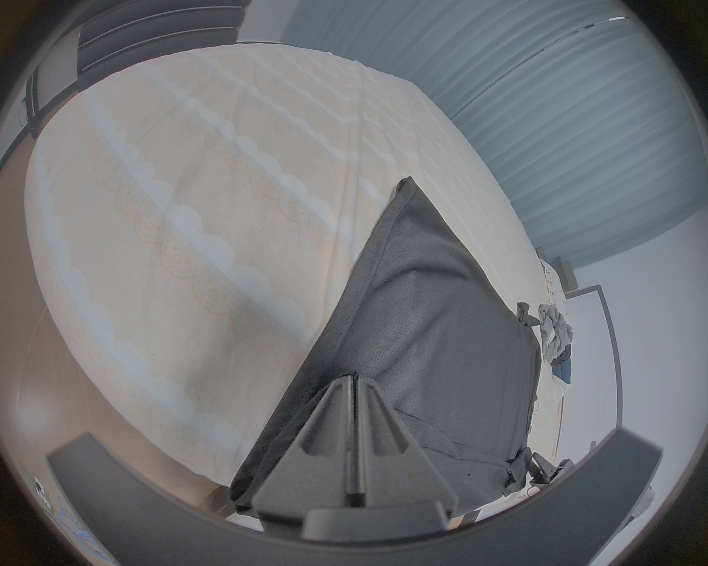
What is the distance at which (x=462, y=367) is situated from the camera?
17.5 cm

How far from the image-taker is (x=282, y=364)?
99 millimetres

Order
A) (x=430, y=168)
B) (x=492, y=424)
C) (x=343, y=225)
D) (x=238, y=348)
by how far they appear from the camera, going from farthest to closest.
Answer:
(x=430, y=168)
(x=492, y=424)
(x=343, y=225)
(x=238, y=348)

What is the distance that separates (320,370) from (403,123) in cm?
45.2

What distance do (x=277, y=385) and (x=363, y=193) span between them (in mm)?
173

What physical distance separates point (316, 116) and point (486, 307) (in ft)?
1.100

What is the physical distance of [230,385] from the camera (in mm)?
82

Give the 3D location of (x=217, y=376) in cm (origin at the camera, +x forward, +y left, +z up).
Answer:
(7.9, 7.0, -4.8)

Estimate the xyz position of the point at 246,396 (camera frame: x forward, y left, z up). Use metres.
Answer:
(0.084, 0.057, -0.060)

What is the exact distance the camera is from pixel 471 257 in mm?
228

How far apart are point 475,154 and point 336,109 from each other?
3.074 ft

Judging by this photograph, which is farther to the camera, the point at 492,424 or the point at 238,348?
the point at 492,424

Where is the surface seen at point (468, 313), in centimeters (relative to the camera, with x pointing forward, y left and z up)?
(20.6, -13.7, -3.7)

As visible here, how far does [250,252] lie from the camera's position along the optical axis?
0.346ft

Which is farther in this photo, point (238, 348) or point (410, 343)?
point (410, 343)

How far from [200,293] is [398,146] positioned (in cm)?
31.6

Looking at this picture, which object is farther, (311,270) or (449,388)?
(449,388)

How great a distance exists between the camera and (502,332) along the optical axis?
25.1cm

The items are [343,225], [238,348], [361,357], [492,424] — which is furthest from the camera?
[492,424]

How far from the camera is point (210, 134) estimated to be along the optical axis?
0.345 ft

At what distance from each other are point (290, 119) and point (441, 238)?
21.2 centimetres

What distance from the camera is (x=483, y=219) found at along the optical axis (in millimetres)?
386

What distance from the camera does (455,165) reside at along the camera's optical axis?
0.402 metres
